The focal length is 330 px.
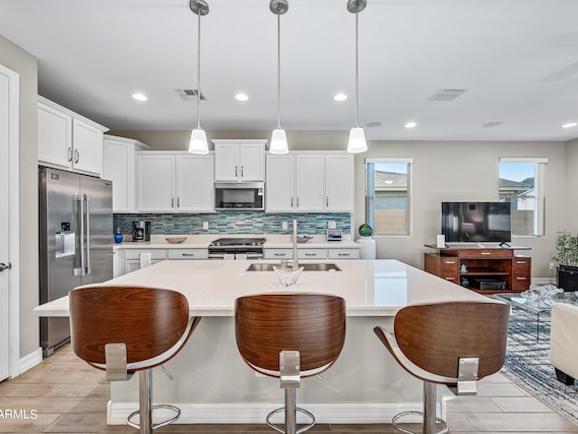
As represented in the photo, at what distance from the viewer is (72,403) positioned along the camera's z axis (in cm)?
218

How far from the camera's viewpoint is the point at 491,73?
3.03 metres

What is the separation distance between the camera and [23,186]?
259 cm

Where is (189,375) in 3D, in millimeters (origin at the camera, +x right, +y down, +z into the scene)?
(-576, 917, 1931)

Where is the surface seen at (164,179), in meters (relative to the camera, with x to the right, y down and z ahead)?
(-1.76, -0.53, 4.71)

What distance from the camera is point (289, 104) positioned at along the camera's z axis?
3.87 metres

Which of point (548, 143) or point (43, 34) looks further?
point (548, 143)

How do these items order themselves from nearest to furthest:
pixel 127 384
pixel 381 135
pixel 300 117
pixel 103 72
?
pixel 127 384 → pixel 103 72 → pixel 300 117 → pixel 381 135

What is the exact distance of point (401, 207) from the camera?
5685 millimetres

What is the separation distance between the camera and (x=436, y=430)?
1.58 m

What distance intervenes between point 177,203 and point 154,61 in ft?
7.43

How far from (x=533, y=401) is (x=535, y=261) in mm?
4409

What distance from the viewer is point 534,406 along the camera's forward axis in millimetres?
2148

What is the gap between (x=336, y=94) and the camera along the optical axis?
11.6 feet

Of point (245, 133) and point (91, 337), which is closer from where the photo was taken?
point (91, 337)

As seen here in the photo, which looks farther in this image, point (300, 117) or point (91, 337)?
point (300, 117)

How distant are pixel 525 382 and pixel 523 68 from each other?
2587 millimetres

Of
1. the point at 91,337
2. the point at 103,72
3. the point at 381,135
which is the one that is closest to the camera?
the point at 91,337

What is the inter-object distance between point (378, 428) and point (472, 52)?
279cm

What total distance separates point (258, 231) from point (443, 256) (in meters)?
2.89

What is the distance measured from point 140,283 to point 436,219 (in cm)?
501

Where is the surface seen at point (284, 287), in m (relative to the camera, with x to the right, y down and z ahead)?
(-0.02, 0.39, 1.85)

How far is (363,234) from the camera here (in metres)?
5.21
